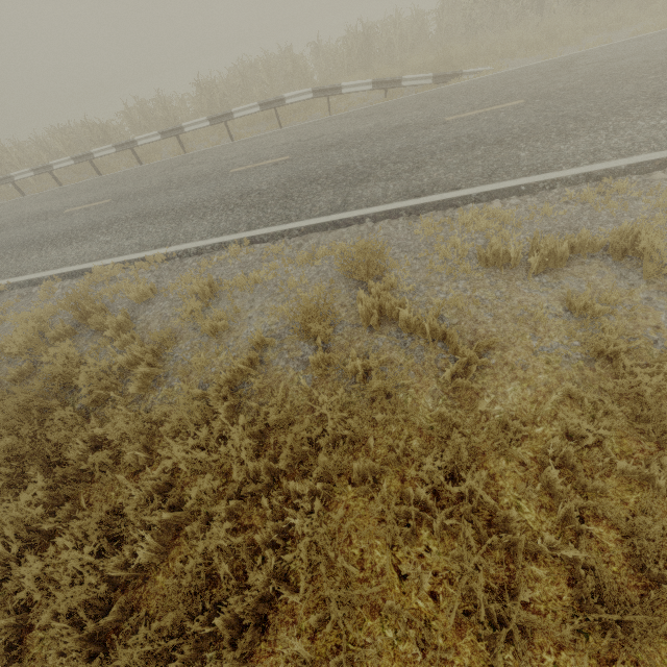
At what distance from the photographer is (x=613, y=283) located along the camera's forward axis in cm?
388

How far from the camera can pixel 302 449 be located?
137 inches

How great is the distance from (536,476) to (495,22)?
63.7ft

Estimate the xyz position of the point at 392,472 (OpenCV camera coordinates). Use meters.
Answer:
(0.58, 1.36, 3.27)

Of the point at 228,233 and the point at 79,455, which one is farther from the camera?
the point at 228,233

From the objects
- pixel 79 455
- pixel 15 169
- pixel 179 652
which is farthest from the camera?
pixel 15 169

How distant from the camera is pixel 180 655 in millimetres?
2498

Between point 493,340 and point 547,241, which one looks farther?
point 547,241

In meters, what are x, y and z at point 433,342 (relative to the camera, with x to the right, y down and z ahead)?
(1.20, 0.11, 4.02)

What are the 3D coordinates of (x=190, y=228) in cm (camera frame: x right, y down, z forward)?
(-324, -237, 755)

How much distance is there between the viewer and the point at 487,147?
22.0ft

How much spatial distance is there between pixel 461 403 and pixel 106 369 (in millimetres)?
4651

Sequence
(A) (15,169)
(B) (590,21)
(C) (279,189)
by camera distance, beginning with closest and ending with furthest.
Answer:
(C) (279,189) < (B) (590,21) < (A) (15,169)

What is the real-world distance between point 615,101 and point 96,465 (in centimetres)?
1080

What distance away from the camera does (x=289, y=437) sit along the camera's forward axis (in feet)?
10.7

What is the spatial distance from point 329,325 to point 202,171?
8.44 m

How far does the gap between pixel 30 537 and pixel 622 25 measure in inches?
767

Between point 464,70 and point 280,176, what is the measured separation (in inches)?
312

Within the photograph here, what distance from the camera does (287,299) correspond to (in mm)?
5246

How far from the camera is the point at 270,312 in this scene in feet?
16.5

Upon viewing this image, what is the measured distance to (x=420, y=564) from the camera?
8.95ft

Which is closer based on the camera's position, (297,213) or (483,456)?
(483,456)
